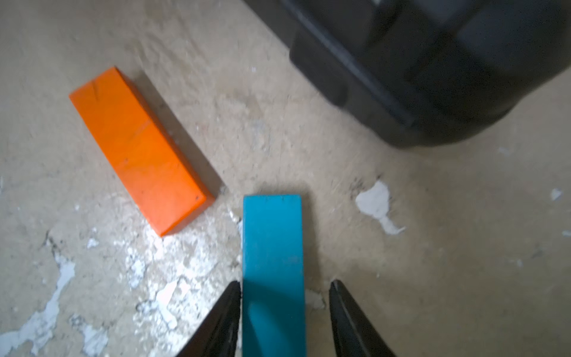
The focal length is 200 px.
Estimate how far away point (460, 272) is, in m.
0.112
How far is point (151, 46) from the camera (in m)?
0.130
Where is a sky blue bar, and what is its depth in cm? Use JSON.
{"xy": [272, 299], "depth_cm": 9.2}
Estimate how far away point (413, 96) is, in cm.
7.4
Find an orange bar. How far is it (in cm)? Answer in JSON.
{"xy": [171, 196], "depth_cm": 10.0}
